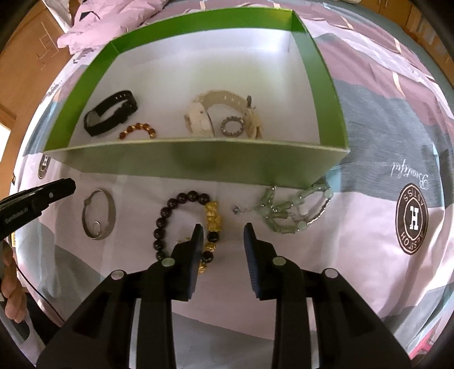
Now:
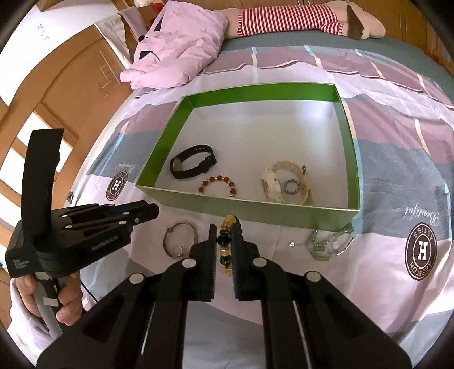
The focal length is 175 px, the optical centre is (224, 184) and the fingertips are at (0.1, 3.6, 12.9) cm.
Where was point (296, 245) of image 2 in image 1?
[244, 211]
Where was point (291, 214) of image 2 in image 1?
[230, 163]
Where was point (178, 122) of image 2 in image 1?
[97, 70]
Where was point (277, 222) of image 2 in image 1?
[211, 177]
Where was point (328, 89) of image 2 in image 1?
[285, 15]
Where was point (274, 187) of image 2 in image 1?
[200, 123]
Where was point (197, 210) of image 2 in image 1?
[113, 171]
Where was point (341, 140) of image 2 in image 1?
[304, 68]
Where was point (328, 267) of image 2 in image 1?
[296, 243]
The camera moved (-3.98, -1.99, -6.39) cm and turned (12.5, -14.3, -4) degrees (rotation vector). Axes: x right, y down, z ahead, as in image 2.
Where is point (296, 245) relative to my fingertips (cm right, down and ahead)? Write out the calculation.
Match in image 1: (244, 211)
Lens distortion: too large to triangulate
Depth ≈ 18.7 cm
Right of the camera ≈ 8.6 cm
Down from the camera ≈ 7.3 cm
Offset = (right, down, depth) - fingertips = (8.6, 7.3, 18.7) - (0.1, 3.6, 12.9) = (8.5, 3.7, 5.8) cm
Between the fingers? no
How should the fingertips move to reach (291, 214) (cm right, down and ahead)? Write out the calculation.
Match in image 1: (230, 163)
Lens distortion: too large to triangulate
Depth ≈ 16.4 cm
Right of the camera ≈ 6.7 cm
Down from the camera ≈ 3.0 cm
Offset = (right, down, depth) - fingertips = (6.7, 3.0, 16.4) - (0.1, 3.6, 12.9) = (6.6, -0.6, 3.5) cm
Between the fingers? no
